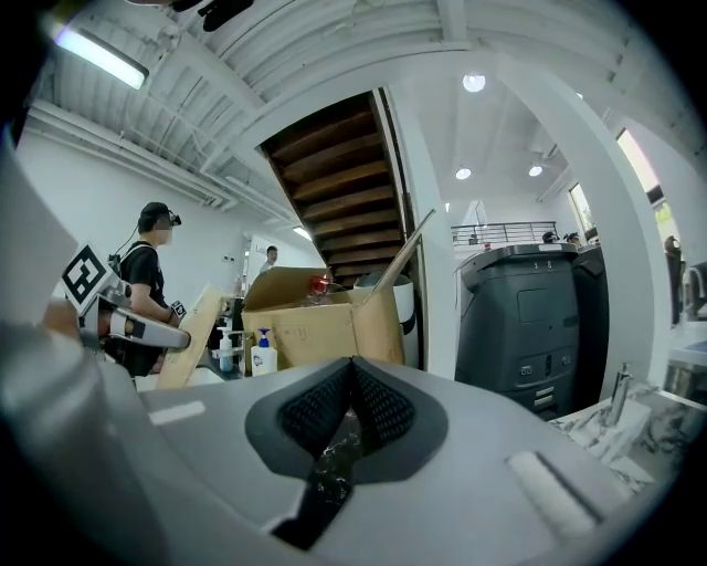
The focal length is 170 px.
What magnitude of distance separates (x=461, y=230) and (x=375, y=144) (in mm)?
5203

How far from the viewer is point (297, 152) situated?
1.460 metres

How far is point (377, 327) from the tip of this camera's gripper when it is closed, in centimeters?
37.0

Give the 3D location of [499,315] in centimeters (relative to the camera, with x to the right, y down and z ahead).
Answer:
(55.6, 14.2, 51.6)

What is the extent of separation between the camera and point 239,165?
5.375ft

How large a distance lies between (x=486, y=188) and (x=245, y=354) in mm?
6400

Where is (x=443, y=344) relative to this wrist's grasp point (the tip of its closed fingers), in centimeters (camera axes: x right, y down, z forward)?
(31.0, 17.1, 40.5)

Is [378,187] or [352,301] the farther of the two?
[378,187]

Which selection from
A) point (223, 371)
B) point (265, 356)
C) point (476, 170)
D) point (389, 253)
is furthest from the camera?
point (476, 170)

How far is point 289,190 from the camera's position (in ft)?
5.882

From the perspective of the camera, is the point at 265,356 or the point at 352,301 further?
the point at 352,301

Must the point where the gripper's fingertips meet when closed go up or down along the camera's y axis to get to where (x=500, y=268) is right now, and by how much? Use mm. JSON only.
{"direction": "up", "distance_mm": 95}

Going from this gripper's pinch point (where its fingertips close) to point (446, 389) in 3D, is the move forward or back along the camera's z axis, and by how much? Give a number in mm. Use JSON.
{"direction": "back", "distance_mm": 41}

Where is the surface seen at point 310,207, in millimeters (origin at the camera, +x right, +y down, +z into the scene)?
(-555, -906, 1989)

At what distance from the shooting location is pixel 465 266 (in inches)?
28.49

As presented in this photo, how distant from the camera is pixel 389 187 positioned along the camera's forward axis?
1.624 metres

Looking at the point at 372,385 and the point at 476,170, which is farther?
the point at 476,170

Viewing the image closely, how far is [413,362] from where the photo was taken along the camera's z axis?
123.7 centimetres

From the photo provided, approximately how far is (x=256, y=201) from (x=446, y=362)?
280.5 centimetres

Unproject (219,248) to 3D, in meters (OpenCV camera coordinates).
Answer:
(-2.074, -0.468, 2.131)

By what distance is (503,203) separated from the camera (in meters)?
4.054

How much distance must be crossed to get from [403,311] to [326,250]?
156.8 centimetres

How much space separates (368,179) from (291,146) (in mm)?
870

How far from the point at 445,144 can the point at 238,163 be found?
4032 millimetres

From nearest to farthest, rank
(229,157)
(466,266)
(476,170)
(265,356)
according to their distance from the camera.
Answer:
(265,356), (466,266), (229,157), (476,170)

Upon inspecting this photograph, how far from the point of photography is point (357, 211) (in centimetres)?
194.0

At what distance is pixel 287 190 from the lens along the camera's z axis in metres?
1.763
